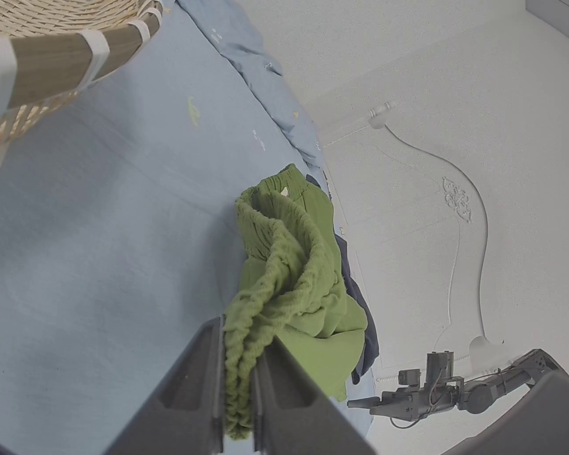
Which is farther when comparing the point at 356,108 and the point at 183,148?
the point at 356,108

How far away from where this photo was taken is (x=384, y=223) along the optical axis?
1.029 m

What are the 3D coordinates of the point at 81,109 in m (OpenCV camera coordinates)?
(-0.131, -0.077, 0.100)

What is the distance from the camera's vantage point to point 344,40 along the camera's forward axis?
1.315 meters

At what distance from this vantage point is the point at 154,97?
0.575 feet

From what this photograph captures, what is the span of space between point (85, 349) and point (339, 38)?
6.226 ft

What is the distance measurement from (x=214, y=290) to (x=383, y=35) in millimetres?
1970

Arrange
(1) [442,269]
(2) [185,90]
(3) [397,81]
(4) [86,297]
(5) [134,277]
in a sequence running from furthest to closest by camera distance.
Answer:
1. (3) [397,81]
2. (1) [442,269]
3. (2) [185,90]
4. (5) [134,277]
5. (4) [86,297]

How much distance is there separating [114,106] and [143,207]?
8.6 centimetres

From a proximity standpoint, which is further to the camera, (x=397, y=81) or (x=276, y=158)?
(x=397, y=81)

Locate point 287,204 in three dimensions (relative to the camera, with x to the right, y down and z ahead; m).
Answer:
(0.002, -0.015, 0.152)

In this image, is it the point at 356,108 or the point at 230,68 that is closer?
the point at 230,68

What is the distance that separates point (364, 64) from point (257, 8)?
2.945ft

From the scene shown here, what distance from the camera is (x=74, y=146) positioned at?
9.4 centimetres

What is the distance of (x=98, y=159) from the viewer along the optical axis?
10.9 cm

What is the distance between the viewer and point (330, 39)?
1.294 m

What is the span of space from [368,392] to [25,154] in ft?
2.948

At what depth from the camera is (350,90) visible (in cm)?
154.0

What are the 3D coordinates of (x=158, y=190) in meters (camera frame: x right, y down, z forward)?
(-0.094, -0.027, 0.155)

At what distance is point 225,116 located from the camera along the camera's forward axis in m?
0.318

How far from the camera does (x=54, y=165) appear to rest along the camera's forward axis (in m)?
0.081

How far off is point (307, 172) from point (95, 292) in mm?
782

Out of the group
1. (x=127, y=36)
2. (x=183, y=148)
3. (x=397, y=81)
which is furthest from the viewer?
(x=397, y=81)
